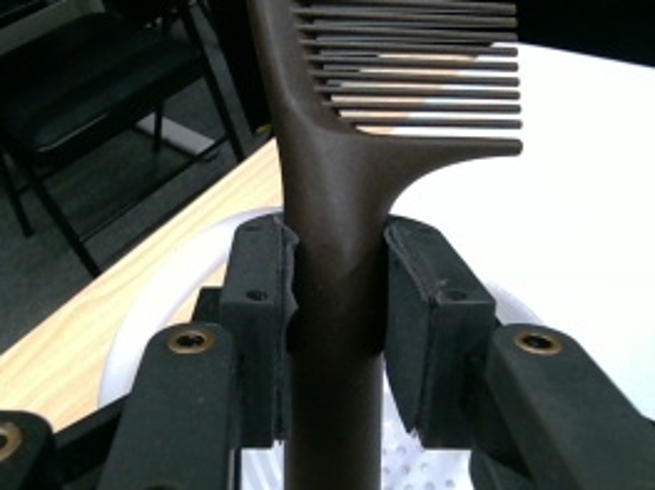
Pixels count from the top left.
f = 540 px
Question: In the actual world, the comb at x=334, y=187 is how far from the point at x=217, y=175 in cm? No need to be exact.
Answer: Roughly 138 centimetres.

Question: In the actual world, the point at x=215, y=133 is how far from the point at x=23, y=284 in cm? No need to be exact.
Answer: Roughly 67 centimetres.

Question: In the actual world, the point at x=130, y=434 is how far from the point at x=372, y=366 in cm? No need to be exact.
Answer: Roughly 6 centimetres.

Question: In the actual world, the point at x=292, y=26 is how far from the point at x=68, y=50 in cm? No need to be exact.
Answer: Roughly 118 centimetres.

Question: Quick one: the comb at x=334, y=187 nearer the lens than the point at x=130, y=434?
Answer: no

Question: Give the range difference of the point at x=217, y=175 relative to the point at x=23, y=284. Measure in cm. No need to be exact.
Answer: It's 20 centimetres farther away.

